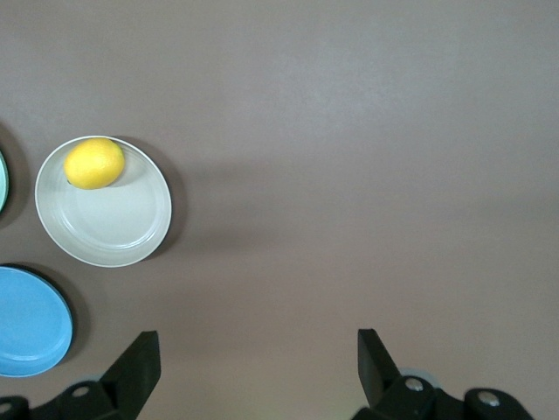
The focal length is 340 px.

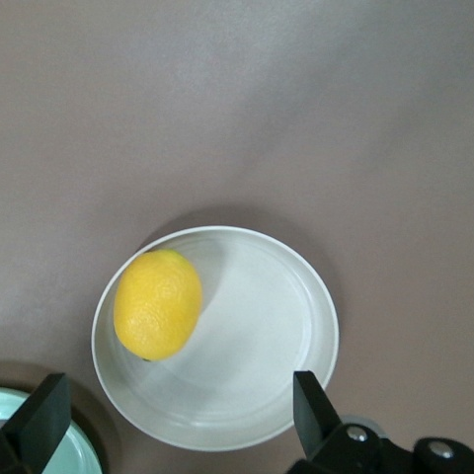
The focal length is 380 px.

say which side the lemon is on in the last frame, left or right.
Left
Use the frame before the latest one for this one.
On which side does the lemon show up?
Left
